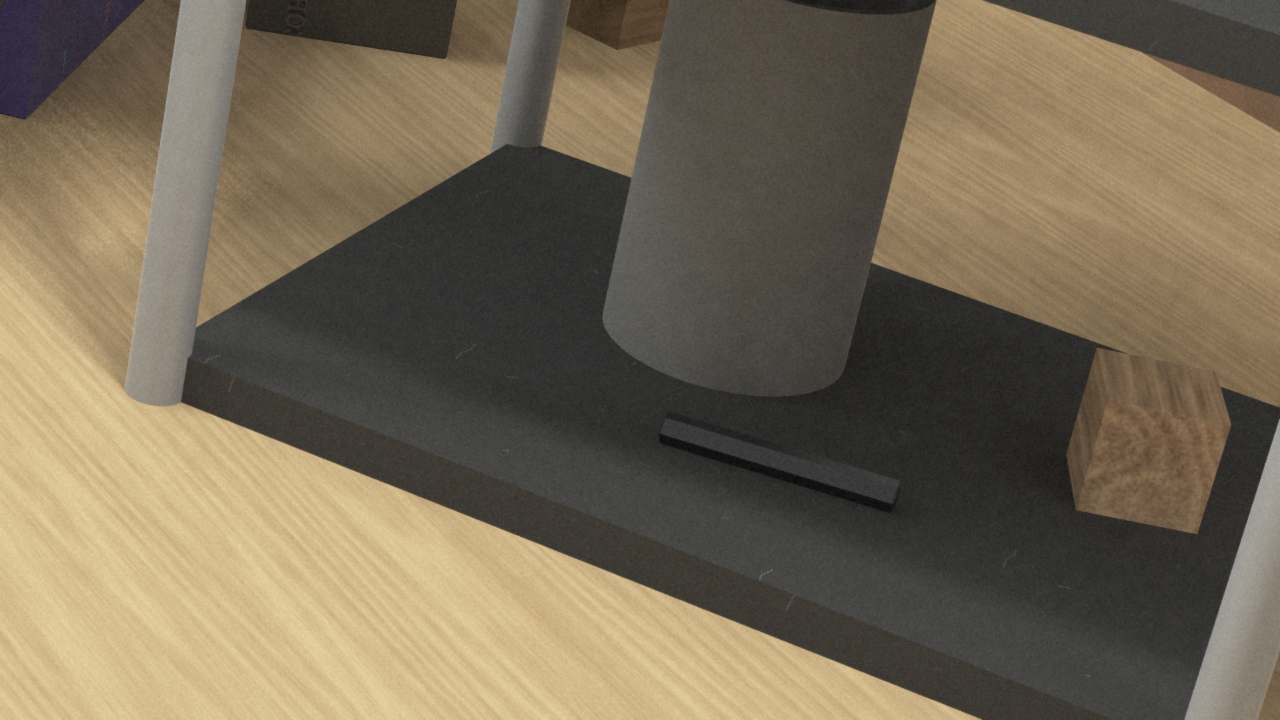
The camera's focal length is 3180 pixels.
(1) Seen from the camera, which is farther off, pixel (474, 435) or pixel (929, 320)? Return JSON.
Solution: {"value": "pixel (929, 320)"}
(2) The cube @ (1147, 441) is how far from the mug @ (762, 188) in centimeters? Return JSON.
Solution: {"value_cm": 12.2}
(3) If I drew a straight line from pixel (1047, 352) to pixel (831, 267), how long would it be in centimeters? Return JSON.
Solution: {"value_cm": 10.6}
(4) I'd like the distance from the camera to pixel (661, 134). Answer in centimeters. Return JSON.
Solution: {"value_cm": 86.4}
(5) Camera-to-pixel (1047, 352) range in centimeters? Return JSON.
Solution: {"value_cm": 94.6}
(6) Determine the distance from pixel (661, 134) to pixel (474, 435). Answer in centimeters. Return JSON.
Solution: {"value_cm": 10.3}
